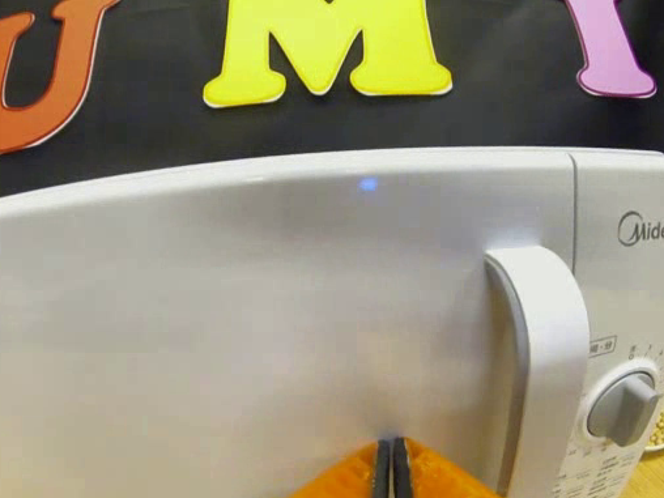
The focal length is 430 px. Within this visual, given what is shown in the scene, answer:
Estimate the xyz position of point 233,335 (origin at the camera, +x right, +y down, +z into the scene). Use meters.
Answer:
(-0.029, 0.028, 0.117)

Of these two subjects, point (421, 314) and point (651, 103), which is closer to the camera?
point (421, 314)

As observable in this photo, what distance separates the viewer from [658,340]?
12.5cm

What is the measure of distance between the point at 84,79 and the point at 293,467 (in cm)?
56.0

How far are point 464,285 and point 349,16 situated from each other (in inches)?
19.23

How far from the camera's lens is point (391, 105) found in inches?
18.73

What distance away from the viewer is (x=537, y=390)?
0.313ft

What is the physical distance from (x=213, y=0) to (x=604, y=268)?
22.00 inches

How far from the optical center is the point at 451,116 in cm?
48.0

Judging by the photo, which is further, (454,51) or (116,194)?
(454,51)

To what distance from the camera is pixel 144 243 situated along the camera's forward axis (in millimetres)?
109

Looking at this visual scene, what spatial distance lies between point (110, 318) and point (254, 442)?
66 millimetres

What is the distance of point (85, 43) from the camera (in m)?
0.43

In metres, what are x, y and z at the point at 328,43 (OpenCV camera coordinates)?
(-0.013, -0.288, 0.462)

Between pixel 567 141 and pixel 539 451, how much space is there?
1.710 feet

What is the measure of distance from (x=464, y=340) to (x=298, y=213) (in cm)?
6.6

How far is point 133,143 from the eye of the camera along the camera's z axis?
1.504ft

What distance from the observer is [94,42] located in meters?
0.43

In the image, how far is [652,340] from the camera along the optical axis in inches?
4.91

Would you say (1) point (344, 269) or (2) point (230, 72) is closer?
(1) point (344, 269)

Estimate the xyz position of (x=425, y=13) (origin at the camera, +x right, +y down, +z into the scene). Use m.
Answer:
(0.109, -0.354, 0.460)
